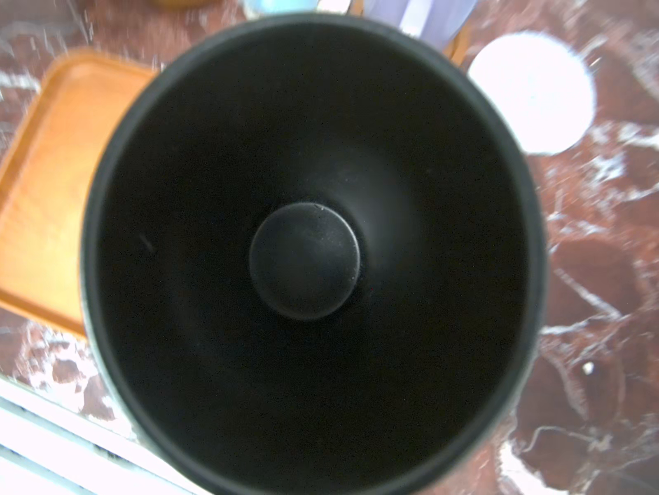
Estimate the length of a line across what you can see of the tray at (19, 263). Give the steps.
Real span ≈ 22.9 cm
Edges: (18, 313), (88, 50)
Apparent span = √((88 - 18)² + (313 - 50)²) = 272 px
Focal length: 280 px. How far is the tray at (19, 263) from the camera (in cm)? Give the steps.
Depth = focal length · real span / apparent span = 280 · 22.9 / 272 = 23.6 cm
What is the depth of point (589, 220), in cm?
23.3
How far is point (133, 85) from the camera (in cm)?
26.3
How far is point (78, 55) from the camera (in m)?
0.262
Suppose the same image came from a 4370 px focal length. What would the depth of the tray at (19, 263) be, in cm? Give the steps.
Depth = focal length · real span / apparent span = 4370 · 22.9 / 272 = 367.9 cm
